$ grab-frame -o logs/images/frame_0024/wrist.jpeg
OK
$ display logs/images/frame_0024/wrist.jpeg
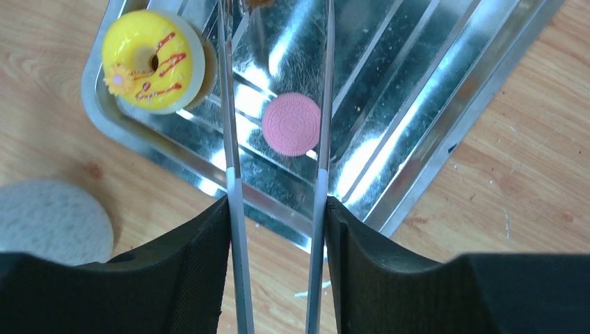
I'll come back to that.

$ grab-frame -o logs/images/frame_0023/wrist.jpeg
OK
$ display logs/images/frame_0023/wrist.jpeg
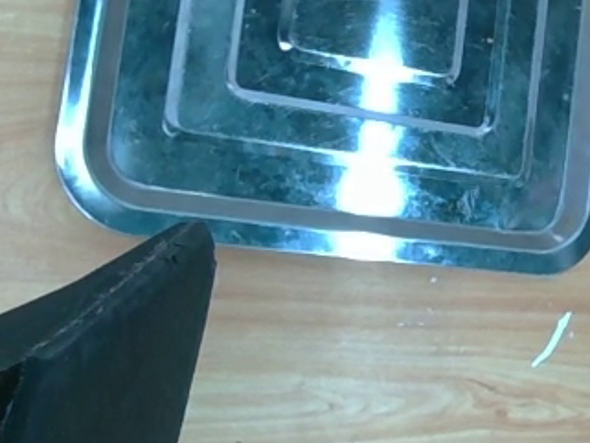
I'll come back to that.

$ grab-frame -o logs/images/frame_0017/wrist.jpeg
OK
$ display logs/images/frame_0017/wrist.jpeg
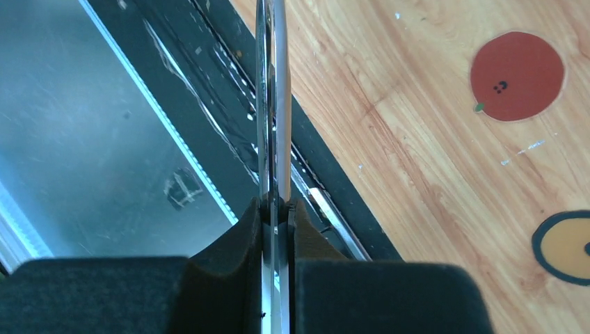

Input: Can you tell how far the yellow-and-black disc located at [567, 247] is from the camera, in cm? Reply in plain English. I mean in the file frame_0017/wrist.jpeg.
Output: Roughly 30.9 cm from the viewpoint.
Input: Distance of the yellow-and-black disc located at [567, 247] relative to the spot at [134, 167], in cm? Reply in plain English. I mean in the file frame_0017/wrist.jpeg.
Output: Roughly 53.5 cm in a straight line.
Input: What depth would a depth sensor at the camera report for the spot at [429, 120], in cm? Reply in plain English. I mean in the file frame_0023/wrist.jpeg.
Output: Its depth is about 37.4 cm.
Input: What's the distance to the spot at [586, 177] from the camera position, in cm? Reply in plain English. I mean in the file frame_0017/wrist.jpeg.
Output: Roughly 29.3 cm.
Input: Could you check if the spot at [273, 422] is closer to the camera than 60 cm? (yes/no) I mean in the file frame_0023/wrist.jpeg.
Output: yes
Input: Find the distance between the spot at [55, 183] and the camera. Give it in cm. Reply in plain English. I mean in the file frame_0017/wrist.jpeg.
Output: It's 47.8 cm away.
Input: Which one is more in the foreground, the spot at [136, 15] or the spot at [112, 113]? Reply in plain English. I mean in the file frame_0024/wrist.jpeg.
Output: The spot at [136, 15] is in front.
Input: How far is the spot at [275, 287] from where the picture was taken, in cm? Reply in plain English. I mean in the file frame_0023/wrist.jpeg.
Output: Looks like 36.3 cm.
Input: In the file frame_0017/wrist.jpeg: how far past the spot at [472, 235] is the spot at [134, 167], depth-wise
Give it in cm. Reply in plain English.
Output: It's 9.8 cm deeper.
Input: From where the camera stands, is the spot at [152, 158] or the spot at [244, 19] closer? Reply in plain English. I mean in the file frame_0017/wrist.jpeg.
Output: The spot at [244, 19] is the nearer one.
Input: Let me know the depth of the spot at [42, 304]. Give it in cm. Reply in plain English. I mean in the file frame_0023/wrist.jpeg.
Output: The spot at [42, 304] sits about 11.0 cm away.
